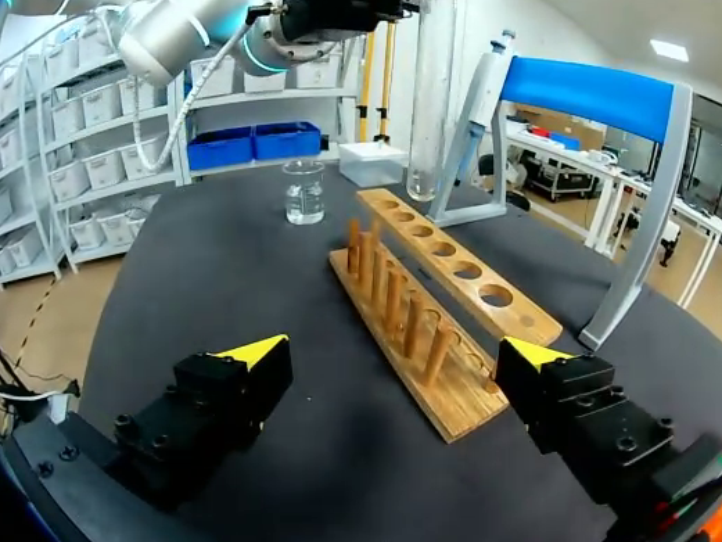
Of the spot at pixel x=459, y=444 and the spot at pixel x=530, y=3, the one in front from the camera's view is the spot at pixel x=459, y=444.
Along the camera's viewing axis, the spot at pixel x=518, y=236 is 407 mm out.
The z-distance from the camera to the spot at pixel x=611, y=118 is 175 mm.
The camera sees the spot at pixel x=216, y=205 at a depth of 494 mm.
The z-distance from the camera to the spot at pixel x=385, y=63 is 1666 mm.
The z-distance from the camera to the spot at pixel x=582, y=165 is 1298 mm.
